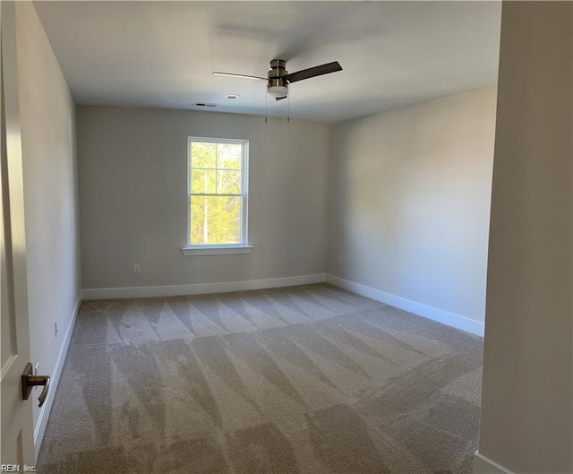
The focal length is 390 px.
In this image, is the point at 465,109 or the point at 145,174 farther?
the point at 145,174

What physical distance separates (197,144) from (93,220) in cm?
172

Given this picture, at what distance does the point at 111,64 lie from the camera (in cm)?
340

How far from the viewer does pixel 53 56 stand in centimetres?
311

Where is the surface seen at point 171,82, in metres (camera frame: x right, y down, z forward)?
(-1.15, -1.54, 3.93)

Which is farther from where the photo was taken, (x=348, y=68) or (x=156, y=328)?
(x=156, y=328)

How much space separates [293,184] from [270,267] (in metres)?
1.35

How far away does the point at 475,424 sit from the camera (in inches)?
97.5

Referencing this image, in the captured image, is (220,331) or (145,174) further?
(145,174)

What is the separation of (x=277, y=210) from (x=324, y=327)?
2325mm

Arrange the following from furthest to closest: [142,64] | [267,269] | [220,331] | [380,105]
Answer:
[267,269] > [380,105] > [220,331] > [142,64]

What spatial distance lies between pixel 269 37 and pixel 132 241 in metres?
3.51

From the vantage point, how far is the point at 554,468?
5.28 ft

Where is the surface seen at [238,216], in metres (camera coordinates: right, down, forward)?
(-0.72, -0.31, 5.86)

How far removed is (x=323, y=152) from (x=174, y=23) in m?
3.99

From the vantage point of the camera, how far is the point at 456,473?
203 centimetres

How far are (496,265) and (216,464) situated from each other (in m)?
1.73

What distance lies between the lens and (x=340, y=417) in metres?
2.52

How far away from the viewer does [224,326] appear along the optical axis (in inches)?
167

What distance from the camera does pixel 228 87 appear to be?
13.5 feet

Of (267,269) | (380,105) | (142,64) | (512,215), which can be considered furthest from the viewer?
(267,269)

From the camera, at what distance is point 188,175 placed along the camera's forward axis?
215 inches

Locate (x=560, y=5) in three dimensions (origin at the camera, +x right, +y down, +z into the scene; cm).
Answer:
(106, -89, 151)
